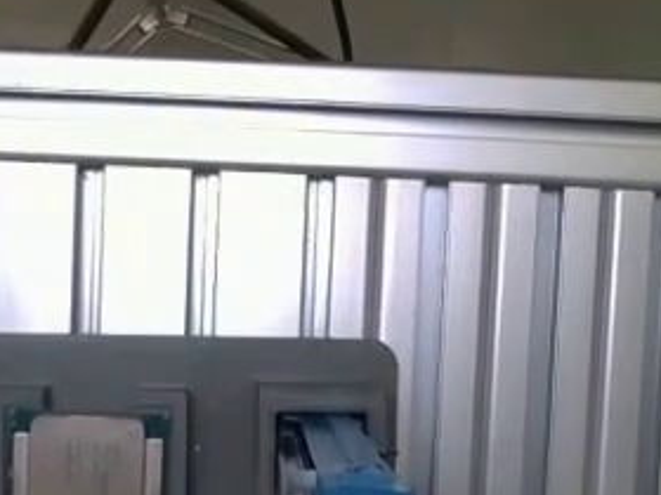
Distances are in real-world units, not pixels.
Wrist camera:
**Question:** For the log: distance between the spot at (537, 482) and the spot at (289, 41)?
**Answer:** 74.5 centimeters

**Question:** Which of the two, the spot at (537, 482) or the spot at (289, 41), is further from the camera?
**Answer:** the spot at (289, 41)

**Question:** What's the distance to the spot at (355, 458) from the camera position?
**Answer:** 20.9 centimeters

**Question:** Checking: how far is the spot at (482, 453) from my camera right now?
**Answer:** 32.4 centimeters

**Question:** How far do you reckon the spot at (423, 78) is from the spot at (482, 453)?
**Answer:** 13.0 centimeters

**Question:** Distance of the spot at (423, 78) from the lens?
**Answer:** 32.5 centimeters

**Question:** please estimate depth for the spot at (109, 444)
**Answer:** 29.1 centimeters

